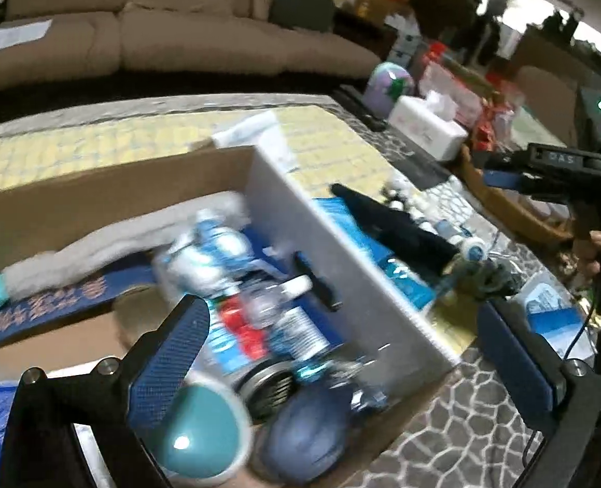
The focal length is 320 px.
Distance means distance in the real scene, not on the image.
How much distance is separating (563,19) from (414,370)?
7.858ft

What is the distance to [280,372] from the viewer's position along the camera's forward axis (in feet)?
0.684

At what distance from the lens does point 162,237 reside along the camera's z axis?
0.819ft

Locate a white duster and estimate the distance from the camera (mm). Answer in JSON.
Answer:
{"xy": [101, 256], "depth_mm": 228}

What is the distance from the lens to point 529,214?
0.483 metres

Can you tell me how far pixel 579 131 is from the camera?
21.3 centimetres

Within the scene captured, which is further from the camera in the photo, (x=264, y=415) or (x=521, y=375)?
(x=264, y=415)

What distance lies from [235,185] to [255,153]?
3.7 cm

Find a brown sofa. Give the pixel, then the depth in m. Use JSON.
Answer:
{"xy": [164, 28], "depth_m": 0.840}

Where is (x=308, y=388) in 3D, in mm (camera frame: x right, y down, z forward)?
(3, 89, 183)

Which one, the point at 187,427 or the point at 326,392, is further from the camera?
the point at 326,392

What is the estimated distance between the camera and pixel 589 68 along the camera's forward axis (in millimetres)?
1137

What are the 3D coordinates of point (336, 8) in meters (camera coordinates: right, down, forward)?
(0.167, -1.327, 1.450)

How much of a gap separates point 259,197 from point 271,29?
4.095 feet

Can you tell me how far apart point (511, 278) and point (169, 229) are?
423mm

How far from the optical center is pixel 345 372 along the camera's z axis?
0.683ft

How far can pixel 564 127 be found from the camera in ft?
4.041

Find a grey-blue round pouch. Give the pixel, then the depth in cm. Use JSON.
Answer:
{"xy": [304, 438], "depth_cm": 15.6}

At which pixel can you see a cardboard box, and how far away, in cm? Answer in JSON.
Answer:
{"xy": [86, 195], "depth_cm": 20.8}

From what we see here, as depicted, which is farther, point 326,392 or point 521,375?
point 326,392

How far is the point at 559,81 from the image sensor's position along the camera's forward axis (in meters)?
1.180
